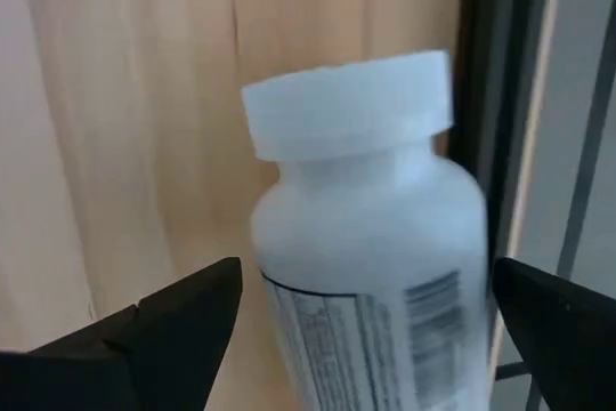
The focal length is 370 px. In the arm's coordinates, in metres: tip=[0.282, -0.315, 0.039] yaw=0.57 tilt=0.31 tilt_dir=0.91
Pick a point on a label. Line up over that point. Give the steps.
Label: pixel (371, 346)
Where the gripper would land: (373, 271)
Gap right in the picture ≈ -0.007 m
Gap up in the picture ≈ -0.012 m
Picture right, in the arm's axes = (cos(yaw), sin(yaw)) = (cos(0.57), sin(0.57)) = (0.842, 0.540)
Picture up, in the arm's axes = (-sin(yaw), cos(yaw)) = (-0.540, 0.842)
Move = gap right * picture right + gap up * picture up = -0.007 * (0.842, 0.540) + (-0.012) * (-0.540, 0.842) = (0.001, -0.014) m
Target = tip + move = (0.282, -0.315) + (0.001, -0.014) = (0.283, -0.329) m
Length of the move = sqrt(0.001^2 + (-0.014)^2) = 0.014 m
Lined up to begin with (within 0.02 m)? 0.014 < 0.02, so yes
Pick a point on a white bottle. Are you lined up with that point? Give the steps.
White bottle: pixel (369, 223)
Where the gripper would land: (373, 271)
Gap right in the picture ≈ -0.008 m
Gap up in the picture ≈ 0.019 m
Picture right, in the arm's axes = (cos(yaw), sin(yaw)) = (cos(0.57), sin(0.57)) = (0.842, 0.540)
Picture up, in the arm's axes = (-sin(yaw), cos(yaw)) = (-0.540, 0.842)
Move = gap right * picture right + gap up * picture up = -0.008 * (0.842, 0.540) + 0.019 * (-0.540, 0.842) = (-0.017, 0.012) m
Target = tip + move = (0.282, -0.315) + (-0.017, 0.012) = (0.265, -0.303) m
Length of the move = sqrt((-0.017)^2 + 0.012^2) = 0.021 m
Lined up (within 0.02 m)? 0.021 >= 0.02, so no
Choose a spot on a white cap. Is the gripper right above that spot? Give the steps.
White cap: pixel (358, 107)
Where the gripper would land: (373, 271)
Gap right in the picture ≈ -0.011 m
Gap up in the picture ≈ 0.046 m
Picture right, in the arm's axes = (cos(yaw), sin(yaw)) = (cos(0.57), sin(0.57)) = (0.842, 0.540)
Picture up, in the arm's axes = (-sin(yaw), cos(yaw)) = (-0.540, 0.842)
Move = gap right * picture right + gap up * picture up = -0.011 * (0.842, 0.540) + 0.046 * (-0.540, 0.842) = (-0.034, 0.033) m
Target = tip + move = (0.282, -0.315) + (-0.034, 0.033) = (0.248, -0.282) m
Length of the move = sqrt((-0.034)^2 + 0.033^2) = 0.047 m
Lined up (within 0.02 m)? 0.047 >= 0.02, so no
